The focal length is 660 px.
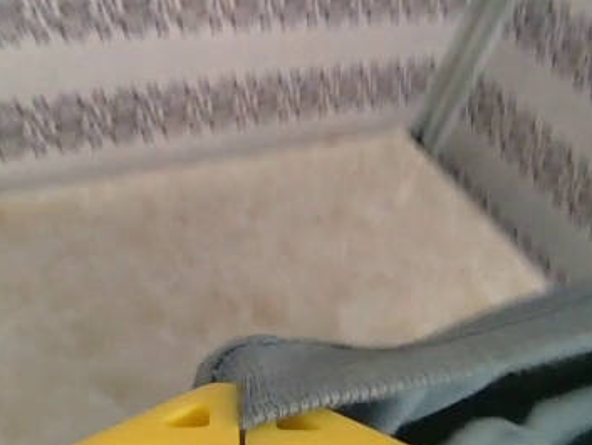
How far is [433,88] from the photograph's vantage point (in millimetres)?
923

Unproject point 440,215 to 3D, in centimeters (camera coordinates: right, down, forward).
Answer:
(17.4, -0.9, 82.1)

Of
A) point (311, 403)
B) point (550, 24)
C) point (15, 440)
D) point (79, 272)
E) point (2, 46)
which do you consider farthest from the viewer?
point (550, 24)

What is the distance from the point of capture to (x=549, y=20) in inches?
30.88

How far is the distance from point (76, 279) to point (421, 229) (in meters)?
0.401

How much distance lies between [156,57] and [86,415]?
1.141 feet

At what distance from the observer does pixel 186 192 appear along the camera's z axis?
73.1 centimetres

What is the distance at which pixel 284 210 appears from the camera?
752mm

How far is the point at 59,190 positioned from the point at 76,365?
8.38 inches

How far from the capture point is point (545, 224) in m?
0.848

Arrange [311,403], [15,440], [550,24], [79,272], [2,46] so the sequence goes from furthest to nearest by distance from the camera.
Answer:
[550,24]
[79,272]
[2,46]
[15,440]
[311,403]

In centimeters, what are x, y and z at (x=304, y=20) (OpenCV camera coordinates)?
(0.9, -22.3, 72.1)

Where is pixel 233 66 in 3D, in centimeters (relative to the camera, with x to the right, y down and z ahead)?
(-6.8, -17.2, 71.4)

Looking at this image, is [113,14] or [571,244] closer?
[113,14]

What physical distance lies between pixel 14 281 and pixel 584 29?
0.660 m

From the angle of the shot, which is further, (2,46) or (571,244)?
(571,244)

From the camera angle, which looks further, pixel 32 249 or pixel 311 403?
pixel 32 249

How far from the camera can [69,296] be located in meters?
0.594

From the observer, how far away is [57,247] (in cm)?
62.8

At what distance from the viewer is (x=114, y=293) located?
0.611 m

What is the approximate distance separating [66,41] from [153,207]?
0.199 m

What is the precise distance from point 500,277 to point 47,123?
520mm

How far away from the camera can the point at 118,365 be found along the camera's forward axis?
56.0 centimetres
